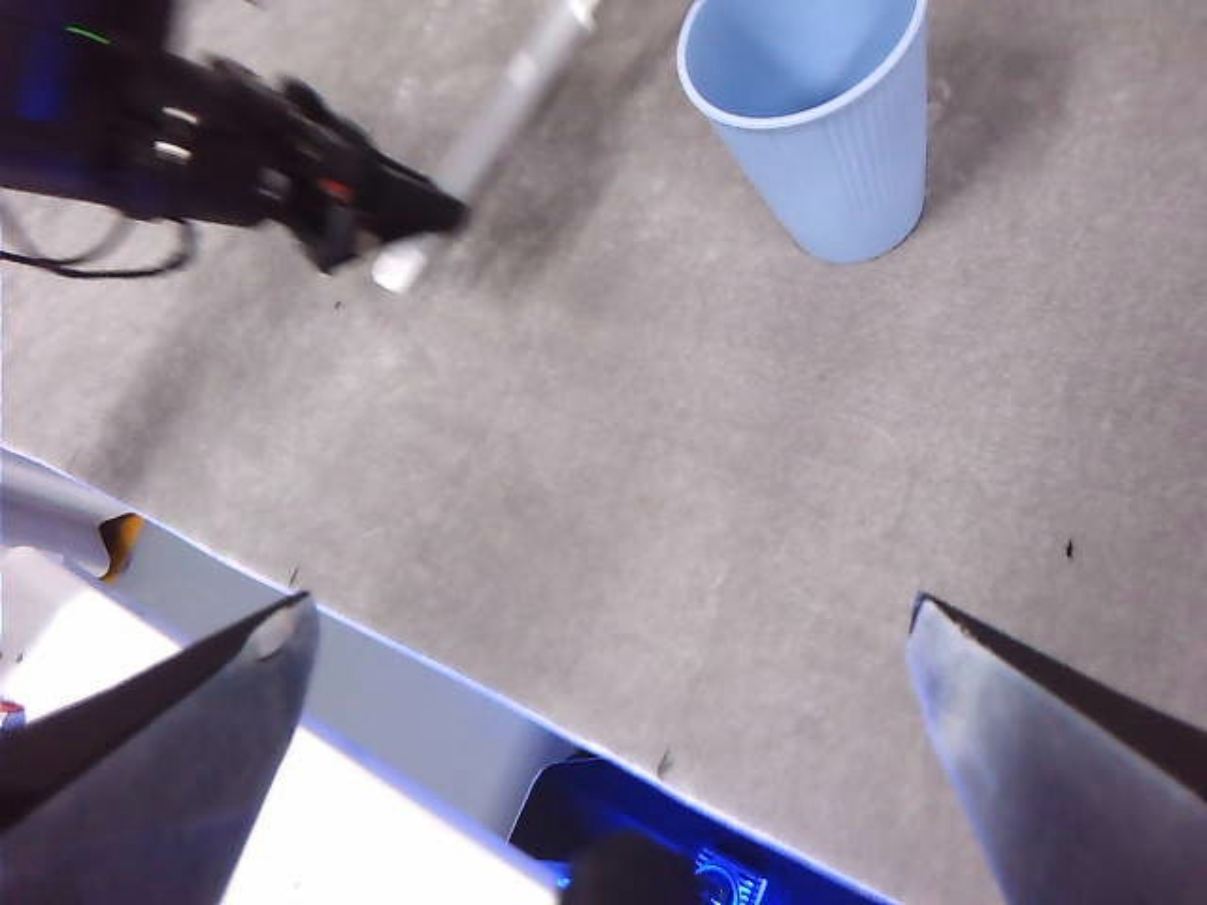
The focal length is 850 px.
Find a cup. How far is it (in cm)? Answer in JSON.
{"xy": [811, 85], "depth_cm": 34.5}
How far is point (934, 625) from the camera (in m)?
0.104
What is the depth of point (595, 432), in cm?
38.6
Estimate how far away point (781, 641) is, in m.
0.318
